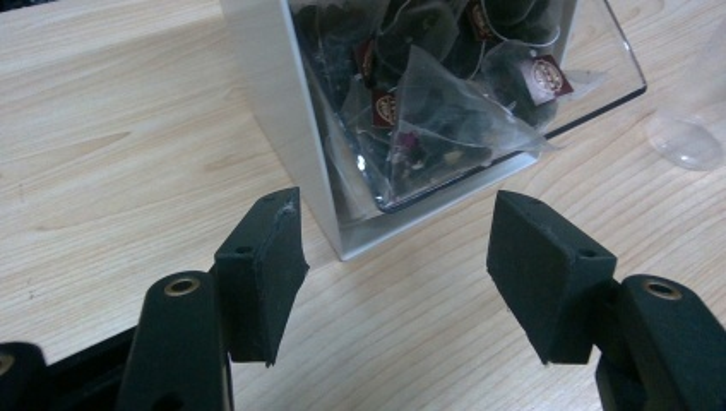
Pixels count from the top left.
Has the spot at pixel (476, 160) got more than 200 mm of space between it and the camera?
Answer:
No.
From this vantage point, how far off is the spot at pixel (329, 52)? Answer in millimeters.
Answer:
142
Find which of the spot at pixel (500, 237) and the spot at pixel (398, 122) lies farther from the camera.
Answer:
spot at pixel (398, 122)
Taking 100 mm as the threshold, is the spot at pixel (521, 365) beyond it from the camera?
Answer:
Yes.
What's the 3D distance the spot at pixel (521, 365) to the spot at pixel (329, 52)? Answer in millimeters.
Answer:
155
